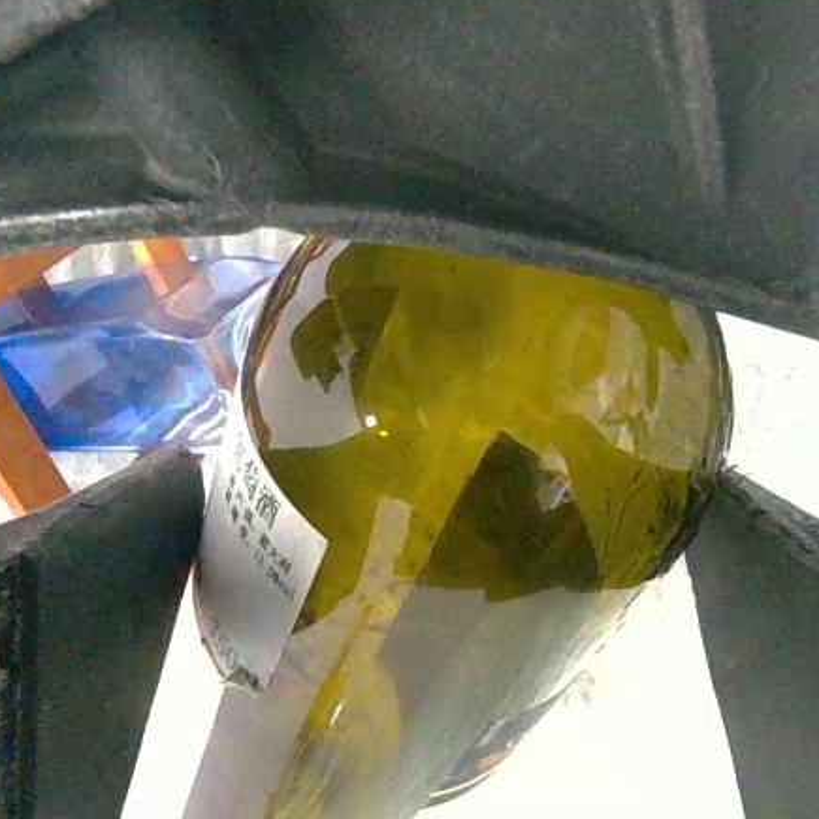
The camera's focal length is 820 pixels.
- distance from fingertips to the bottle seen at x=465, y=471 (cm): 5.3
